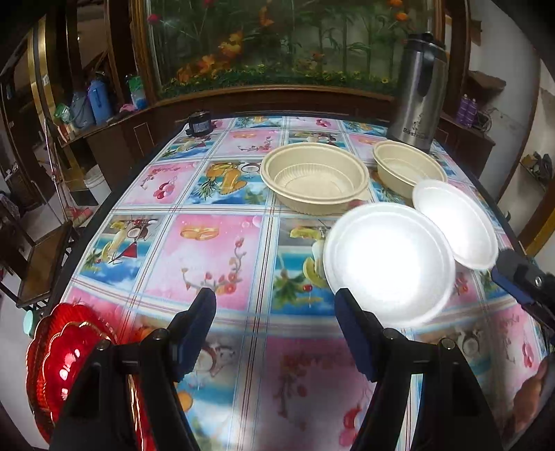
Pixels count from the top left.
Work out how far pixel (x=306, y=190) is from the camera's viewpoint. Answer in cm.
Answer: ~30.9 cm
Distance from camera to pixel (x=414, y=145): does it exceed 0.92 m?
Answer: no
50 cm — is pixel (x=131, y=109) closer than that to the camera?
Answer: no
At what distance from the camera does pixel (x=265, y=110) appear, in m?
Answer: ~1.054 m
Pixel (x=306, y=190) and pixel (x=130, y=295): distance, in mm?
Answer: ~278 mm
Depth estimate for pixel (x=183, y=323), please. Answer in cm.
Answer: ~7.9 cm
